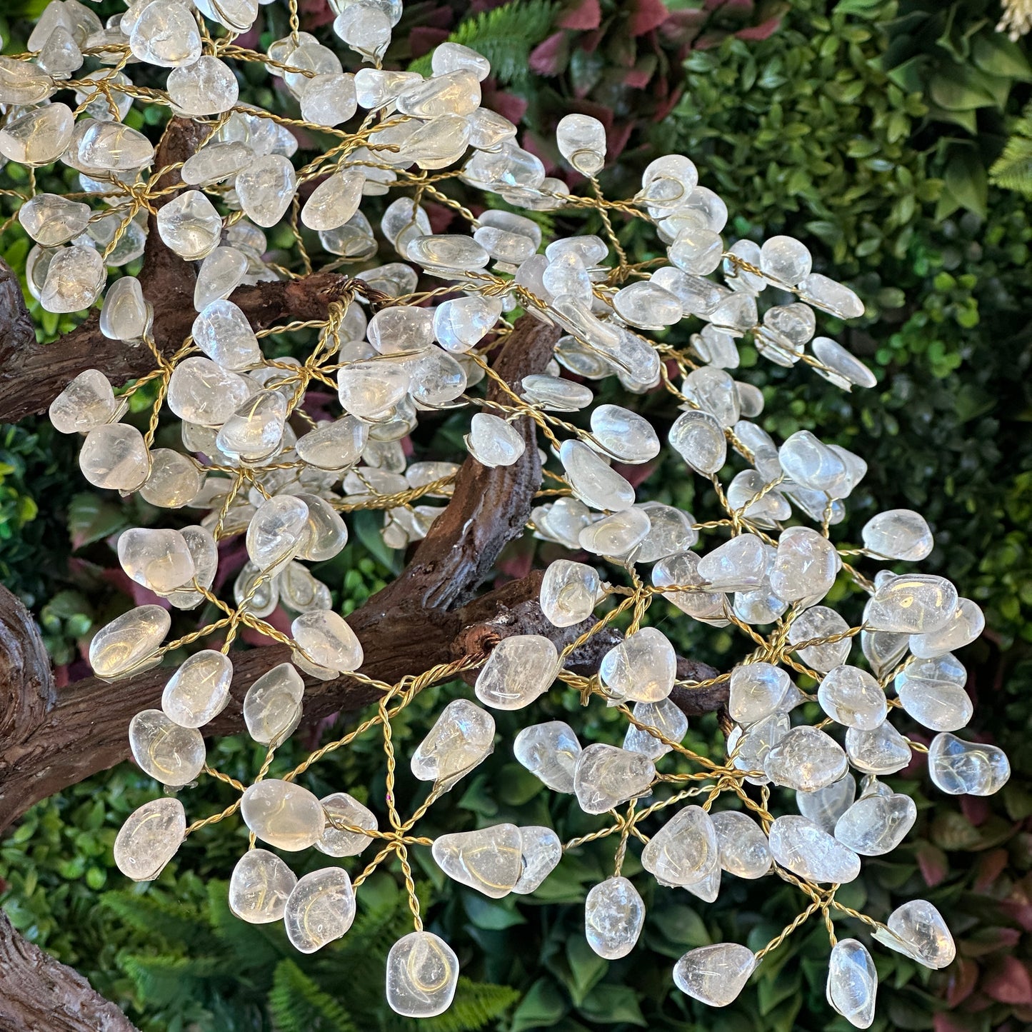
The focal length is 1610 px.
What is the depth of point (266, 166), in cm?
39.8
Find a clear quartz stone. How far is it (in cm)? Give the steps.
Location: (482, 858)
Opposite edges: (431, 850), (522, 864)
Size in pixels = sqrt((522 - 431)**2 + (864 - 850)**2) = 92 px
True size ~ 2.1 cm
Depth = focal length * true size / size in pixels = 1610 * 2.1 / 92 = 36.8 cm
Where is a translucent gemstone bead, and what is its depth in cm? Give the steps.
Location: (811, 851)
Opposite edges: (771, 829), (855, 876)
Size in pixels = sqrt((855 - 771)**2 + (876 - 829)**2) = 96 px
True size ~ 2.2 cm
Depth = focal length * true size / size in pixels = 1610 * 2.2 / 96 = 36.9 cm
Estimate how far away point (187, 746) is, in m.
0.37
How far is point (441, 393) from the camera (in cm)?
40.1
